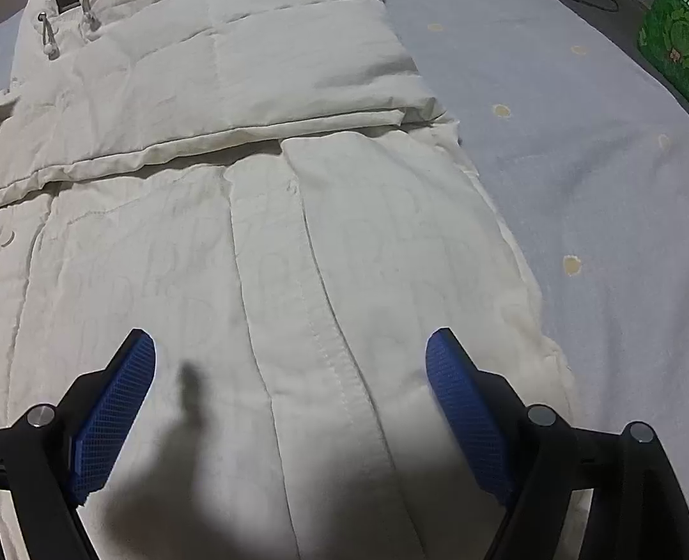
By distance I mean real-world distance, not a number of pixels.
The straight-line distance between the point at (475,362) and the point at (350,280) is 5.3 centimeters.
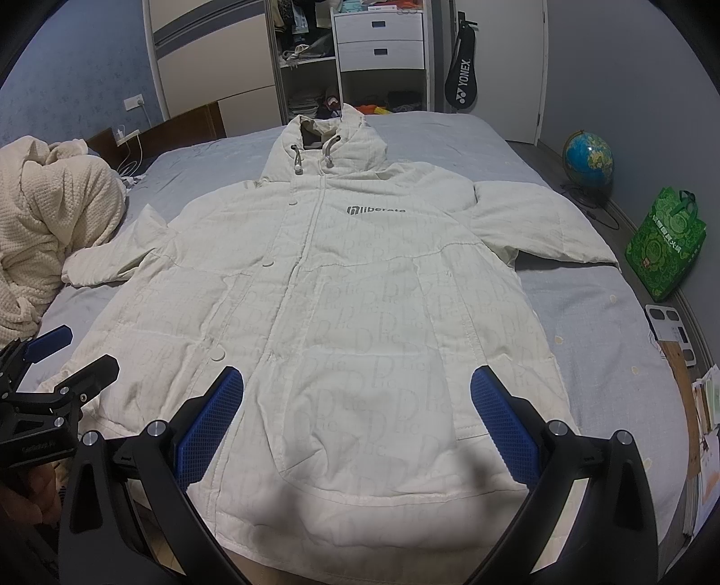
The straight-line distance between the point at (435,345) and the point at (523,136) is 245.9 centimeters.
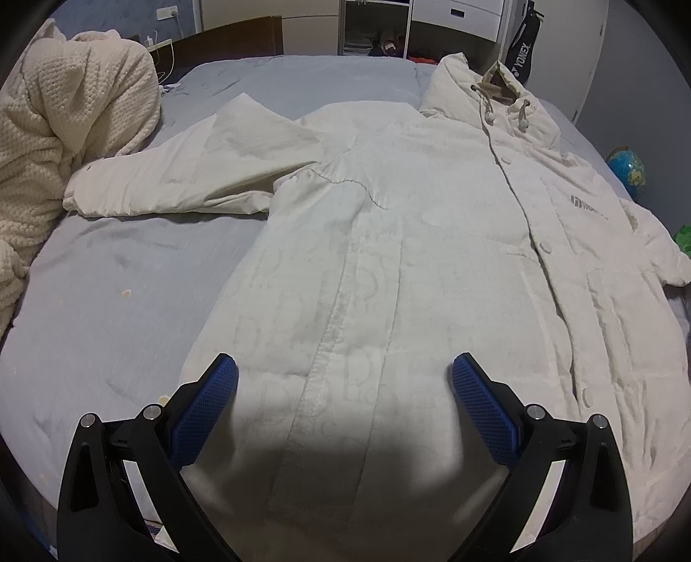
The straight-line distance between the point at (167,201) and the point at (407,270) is 23.7 centimeters.
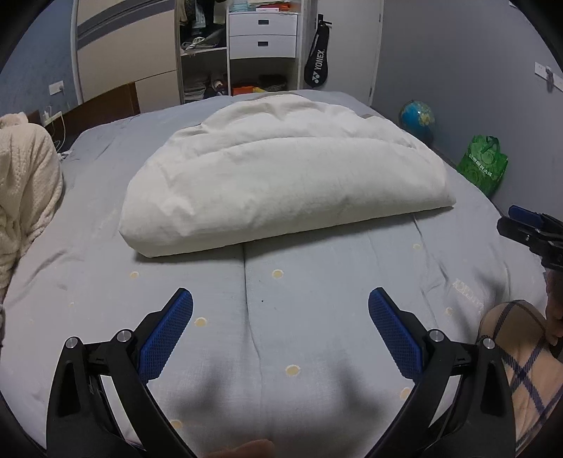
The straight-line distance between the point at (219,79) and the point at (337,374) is 206.4 centimeters.
